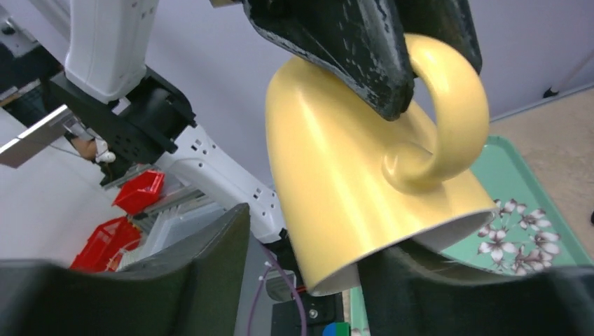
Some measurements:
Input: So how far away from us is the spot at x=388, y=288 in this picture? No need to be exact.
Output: 3 in
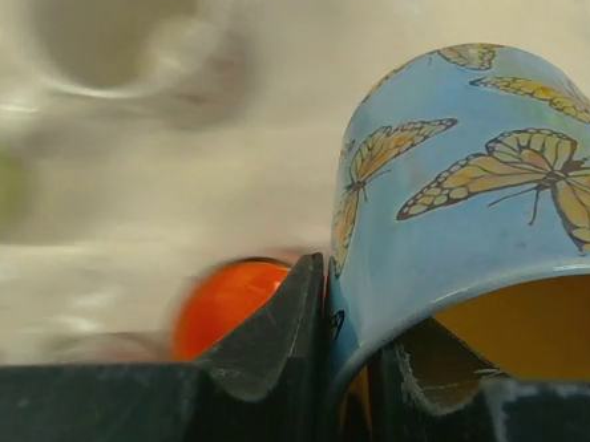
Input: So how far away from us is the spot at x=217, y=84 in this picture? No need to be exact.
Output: 15 in
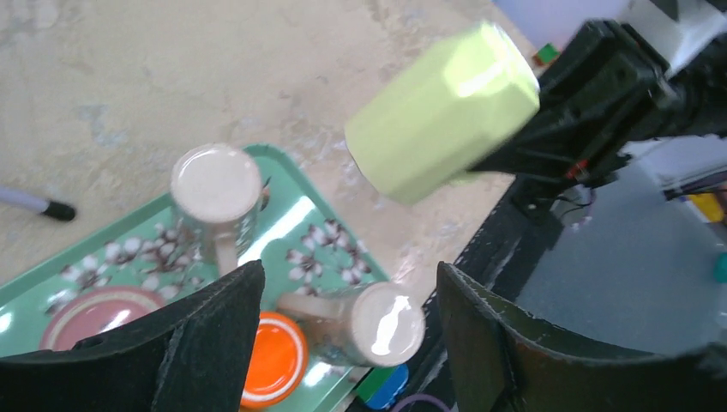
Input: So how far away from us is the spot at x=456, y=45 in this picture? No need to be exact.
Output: 8 in
